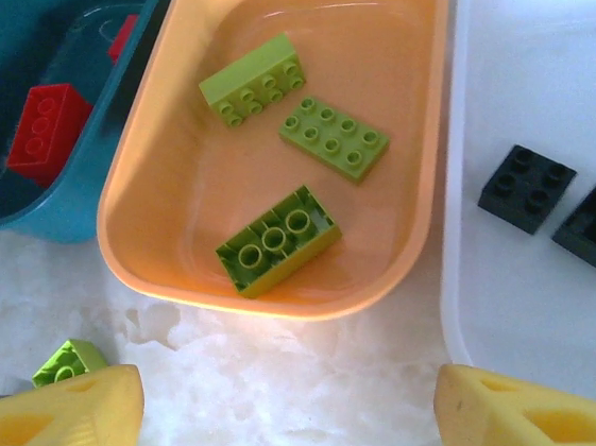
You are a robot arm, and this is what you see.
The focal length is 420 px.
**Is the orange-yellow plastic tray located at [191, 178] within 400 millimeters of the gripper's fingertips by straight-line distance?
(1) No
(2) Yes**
(2)

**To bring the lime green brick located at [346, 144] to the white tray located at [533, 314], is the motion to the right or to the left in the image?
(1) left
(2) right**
(2)

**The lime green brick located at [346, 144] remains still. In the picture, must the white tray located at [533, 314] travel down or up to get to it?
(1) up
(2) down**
(1)

